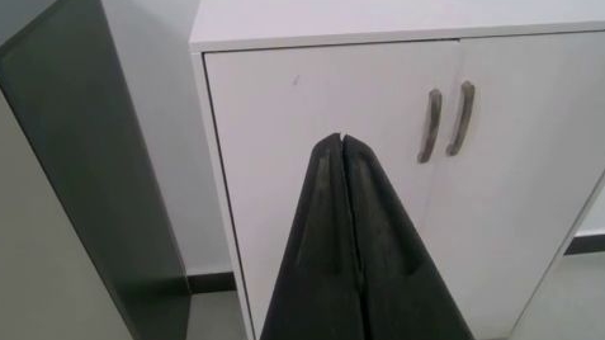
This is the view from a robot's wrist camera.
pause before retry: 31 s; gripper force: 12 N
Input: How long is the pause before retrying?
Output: 31 s
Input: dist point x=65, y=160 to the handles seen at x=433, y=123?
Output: approximately 384 mm
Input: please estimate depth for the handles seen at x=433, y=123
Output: approximately 408 mm
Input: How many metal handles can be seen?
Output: There are two metal handles.
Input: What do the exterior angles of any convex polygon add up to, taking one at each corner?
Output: They add up to 360 degrees.
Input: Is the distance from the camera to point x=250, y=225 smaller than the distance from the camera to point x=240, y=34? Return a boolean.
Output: false
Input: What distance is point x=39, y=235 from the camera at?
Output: approximately 468 mm
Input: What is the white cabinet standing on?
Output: The white cabinet is standing on the grey floor.
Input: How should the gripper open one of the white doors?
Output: Grip its handle and pull gently.
